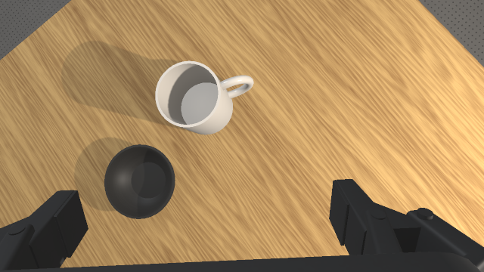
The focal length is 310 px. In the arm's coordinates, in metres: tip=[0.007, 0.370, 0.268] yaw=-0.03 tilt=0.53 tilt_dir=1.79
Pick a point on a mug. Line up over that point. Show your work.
Mug: at (197, 97)
Spot straight below the gripper: (259, 176)
Offset right in the image: about -0.082 m
Offset up in the image: about 0.113 m
Image right, in the arm's axes = (cos(yaw), sin(yaw)) = (cos(-0.03), sin(-0.03)) = (1.000, -0.030)
Image up, in the arm's axes = (-sin(yaw), cos(yaw)) = (0.030, 1.000)
Move = offset right * image right + offset up * image up = -0.082 * (1.000, -0.030) + 0.113 * (0.030, 1.000) = (-0.079, 0.115) m
New position = tip + move = (0.007, 0.370) + (-0.079, 0.115) = (-0.072, 0.485) m
Distance to move = sqrt((-0.079)^2 + 0.115^2) = 0.140 m
Lined up before the move (within 0.02 m)? 0.140 >= 0.02, so no
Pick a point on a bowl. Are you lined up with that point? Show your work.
Bowl: at (139, 181)
Spot straight below the gripper: (259, 176)
Offset right in the image: about -0.168 m
Offset up in the image: about -0.002 m
Image right, in the arm's axes = (cos(yaw), sin(yaw)) = (cos(-0.03), sin(-0.03)) = (1.000, -0.030)
Image up, in the arm's axes = (-sin(yaw), cos(yaw)) = (0.030, 1.000)
Move = offset right * image right + offset up * image up = -0.168 * (1.000, -0.030) + (-0.002) * (0.030, 1.000) = (-0.168, 0.003) m
New position = tip + move = (0.007, 0.370) + (-0.168, 0.003) = (-0.161, 0.373) m
Distance to move = sqrt((-0.168)^2 + 0.003^2) = 0.168 m
Lined up (within 0.02 m)? 0.168 >= 0.02, so no
